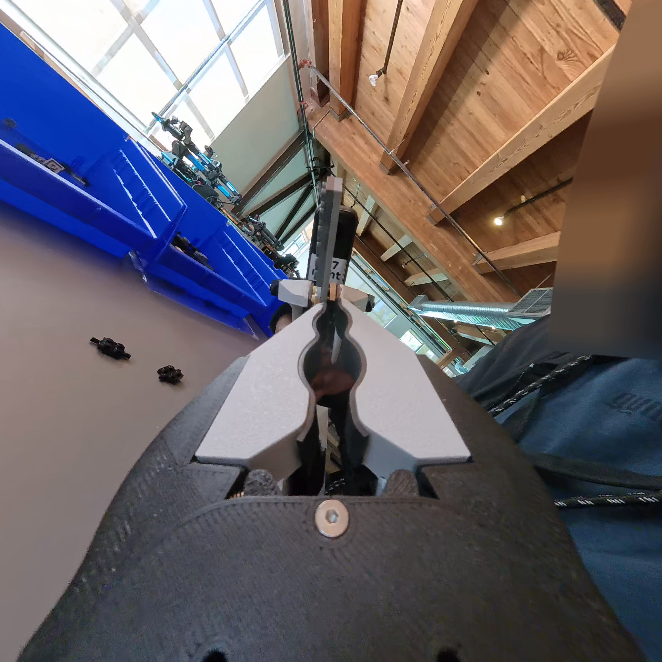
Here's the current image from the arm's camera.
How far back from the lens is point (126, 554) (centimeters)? roughly 4.9 centimeters
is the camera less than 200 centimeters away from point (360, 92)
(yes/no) no
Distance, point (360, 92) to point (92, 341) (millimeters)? roughly 5510 millimeters
